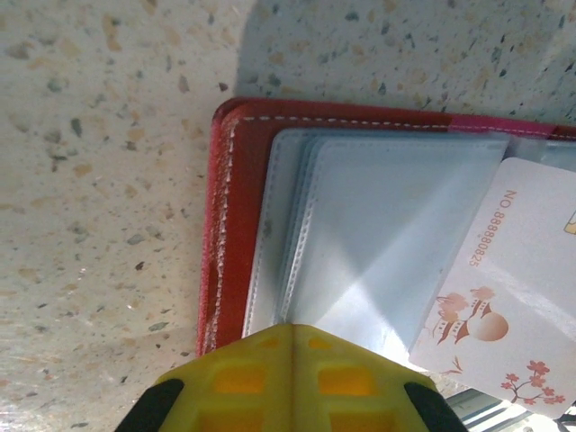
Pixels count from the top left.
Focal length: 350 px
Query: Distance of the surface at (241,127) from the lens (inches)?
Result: 2.4 inches.
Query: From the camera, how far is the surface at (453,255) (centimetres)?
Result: 10.4 centimetres.
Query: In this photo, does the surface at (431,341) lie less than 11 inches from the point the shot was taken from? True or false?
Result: True.
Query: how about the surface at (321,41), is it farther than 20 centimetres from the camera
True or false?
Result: False.
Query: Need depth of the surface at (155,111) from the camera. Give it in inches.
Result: 2.4 inches.
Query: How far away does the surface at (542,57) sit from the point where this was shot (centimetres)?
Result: 9.2 centimetres.
